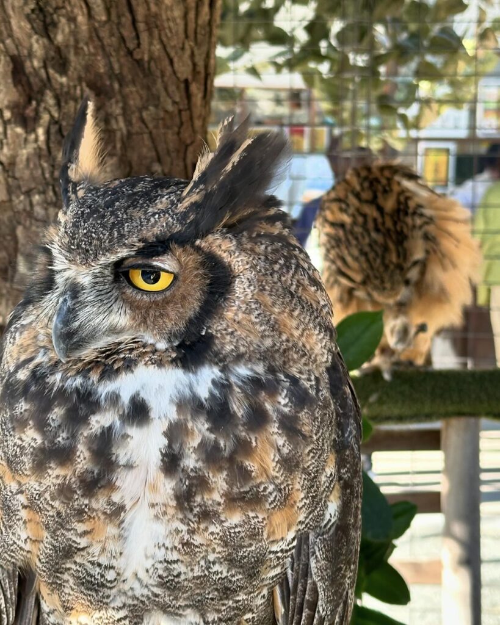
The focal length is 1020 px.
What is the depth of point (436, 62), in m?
1.457
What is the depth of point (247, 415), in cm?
67.0
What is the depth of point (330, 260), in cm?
131.7
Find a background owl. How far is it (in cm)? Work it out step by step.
Location: (397, 256)
Endpoints: (361, 167), (427, 355)
Apparent span = √((427 − 361)² + (355 − 167)²) = 199 px
Actual span ≈ 26.0 cm
Distance from the camera = focal length × actual span / apparent span = 1020 × 26.0 / 199 = 133.3 cm
